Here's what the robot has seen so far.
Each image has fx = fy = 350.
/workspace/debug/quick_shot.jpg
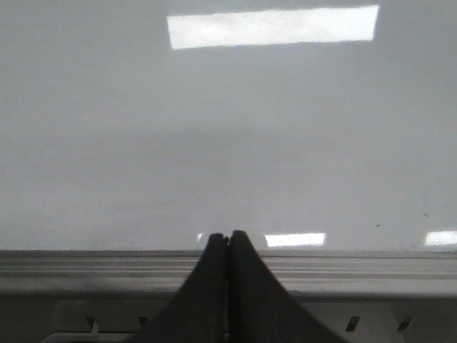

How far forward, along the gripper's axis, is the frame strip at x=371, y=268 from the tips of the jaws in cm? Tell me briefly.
Around 3.4 centimeters to go.
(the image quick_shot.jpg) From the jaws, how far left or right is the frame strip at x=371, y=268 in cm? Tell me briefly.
6.4 centimeters right to line up with the frame strip at x=371, y=268.
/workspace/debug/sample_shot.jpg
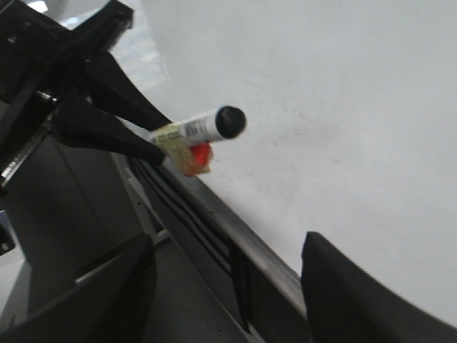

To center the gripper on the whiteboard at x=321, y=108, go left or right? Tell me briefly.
Confirmed: right.
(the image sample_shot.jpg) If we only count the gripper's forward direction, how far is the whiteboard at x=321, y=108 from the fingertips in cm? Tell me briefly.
17.5 centimeters in the pointing direction.
